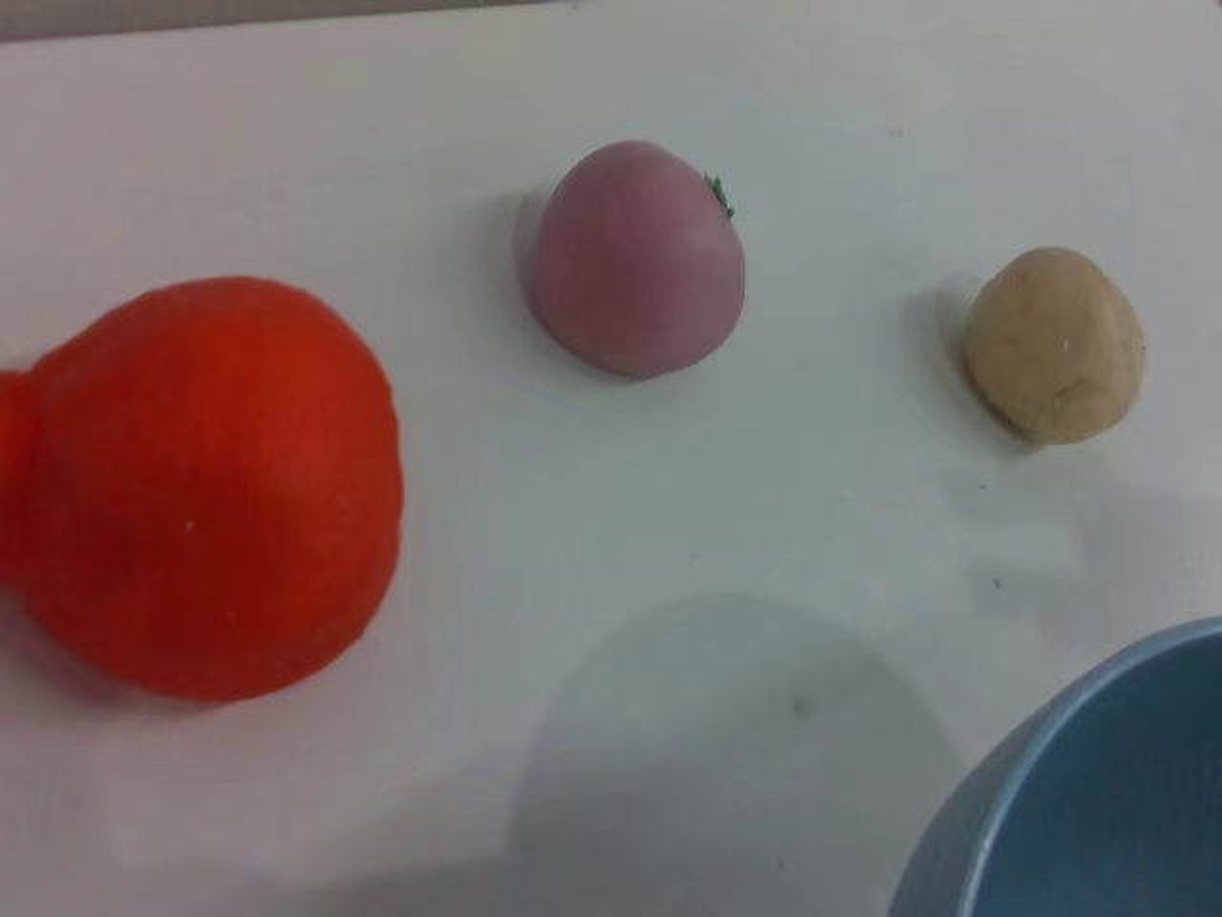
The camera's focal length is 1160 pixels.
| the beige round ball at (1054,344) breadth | 62 mm |
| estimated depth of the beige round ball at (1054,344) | 375 mm |
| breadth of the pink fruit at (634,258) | 59 mm |
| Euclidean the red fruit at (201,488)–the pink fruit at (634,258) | 137 mm |
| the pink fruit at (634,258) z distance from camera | 300 mm |
